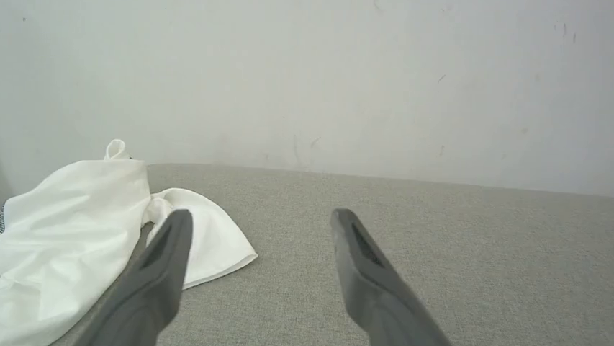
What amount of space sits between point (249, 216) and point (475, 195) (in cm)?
26.5

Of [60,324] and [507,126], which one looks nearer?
[60,324]

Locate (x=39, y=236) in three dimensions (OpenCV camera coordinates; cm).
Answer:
(-24.5, 5.9, 29.9)

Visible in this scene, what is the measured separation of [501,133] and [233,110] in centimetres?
47.6

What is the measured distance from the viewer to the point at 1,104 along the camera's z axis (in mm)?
665

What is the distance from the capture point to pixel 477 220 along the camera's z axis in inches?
15.11

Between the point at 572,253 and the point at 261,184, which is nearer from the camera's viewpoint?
the point at 572,253

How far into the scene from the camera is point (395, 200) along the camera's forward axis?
41.9 cm

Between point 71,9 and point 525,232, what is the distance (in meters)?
0.737

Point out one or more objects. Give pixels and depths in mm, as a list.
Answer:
- garment (45, 264): 292 mm

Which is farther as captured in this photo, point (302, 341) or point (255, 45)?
point (255, 45)

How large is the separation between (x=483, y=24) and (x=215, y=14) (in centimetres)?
41.7

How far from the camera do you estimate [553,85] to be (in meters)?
0.592

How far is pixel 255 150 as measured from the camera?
27.01 inches

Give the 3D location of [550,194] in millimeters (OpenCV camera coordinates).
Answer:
(289, 26, 440)

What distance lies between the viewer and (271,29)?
56.6cm

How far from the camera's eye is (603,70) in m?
0.575

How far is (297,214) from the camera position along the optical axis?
0.395 meters
